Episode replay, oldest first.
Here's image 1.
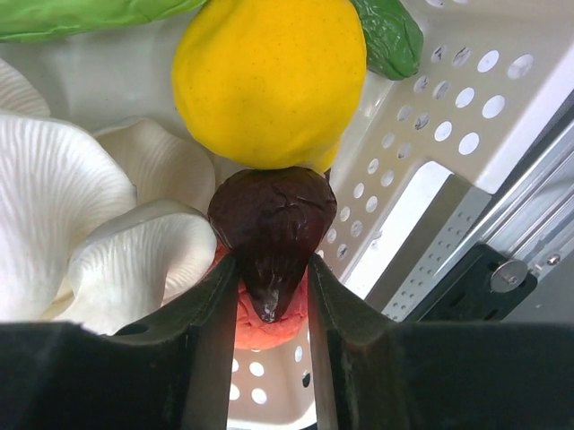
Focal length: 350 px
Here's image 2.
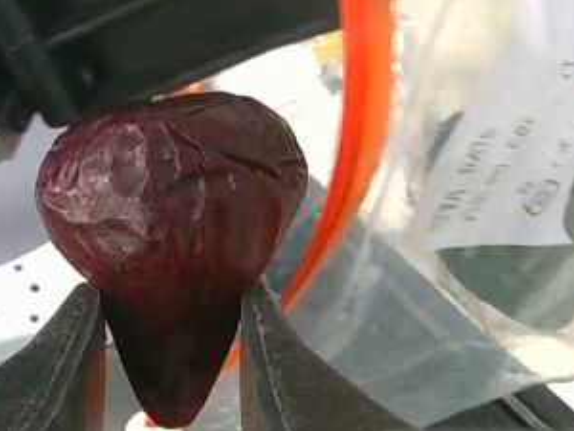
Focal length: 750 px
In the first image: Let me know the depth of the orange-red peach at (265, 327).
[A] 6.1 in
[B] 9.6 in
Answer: [A] 6.1 in
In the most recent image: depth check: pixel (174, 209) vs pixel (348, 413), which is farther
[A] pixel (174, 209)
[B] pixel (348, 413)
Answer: [A] pixel (174, 209)
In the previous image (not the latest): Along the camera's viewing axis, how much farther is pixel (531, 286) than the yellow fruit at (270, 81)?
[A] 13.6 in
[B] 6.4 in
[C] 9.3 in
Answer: [B] 6.4 in
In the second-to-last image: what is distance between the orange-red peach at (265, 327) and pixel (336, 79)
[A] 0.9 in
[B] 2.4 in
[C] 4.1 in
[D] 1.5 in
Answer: [C] 4.1 in
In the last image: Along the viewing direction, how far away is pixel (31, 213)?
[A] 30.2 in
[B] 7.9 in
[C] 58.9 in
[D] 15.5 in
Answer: [A] 30.2 in
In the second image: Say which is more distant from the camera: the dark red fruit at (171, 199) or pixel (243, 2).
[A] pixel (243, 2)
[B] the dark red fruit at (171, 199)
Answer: [A] pixel (243, 2)
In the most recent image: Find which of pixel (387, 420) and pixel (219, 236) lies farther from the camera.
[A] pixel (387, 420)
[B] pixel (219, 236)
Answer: [B] pixel (219, 236)
